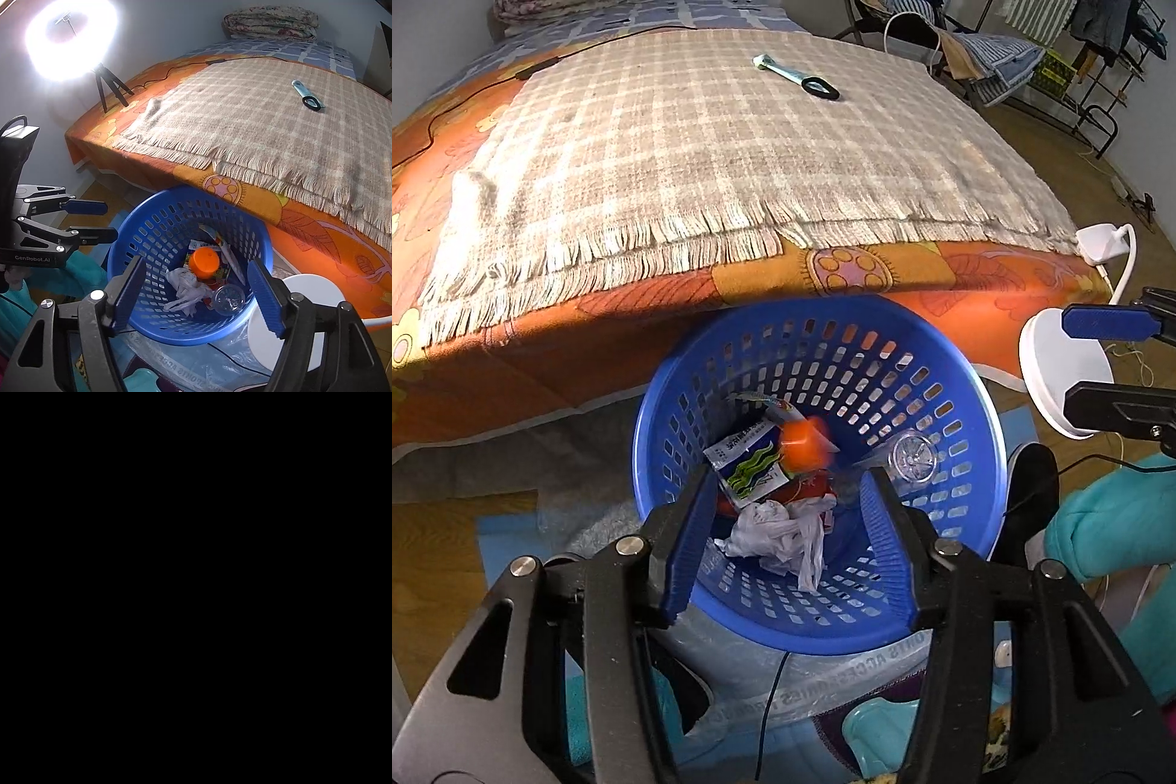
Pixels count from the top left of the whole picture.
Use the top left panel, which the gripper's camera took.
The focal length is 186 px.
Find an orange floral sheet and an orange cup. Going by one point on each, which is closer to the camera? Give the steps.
Orange floral sheet: at (314, 223), depth: about 17.3 cm
Orange cup: at (205, 263), depth: about 36.5 cm
Compare the depths: 17.3 < 36.5
Closer to the camera: orange floral sheet
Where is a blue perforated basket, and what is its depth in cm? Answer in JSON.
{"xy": [145, 241], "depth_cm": 35.4}
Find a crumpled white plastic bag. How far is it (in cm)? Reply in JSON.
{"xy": [185, 286], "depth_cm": 39.2}
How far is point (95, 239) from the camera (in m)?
0.16
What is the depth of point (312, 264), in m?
0.23
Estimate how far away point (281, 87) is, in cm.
31.7
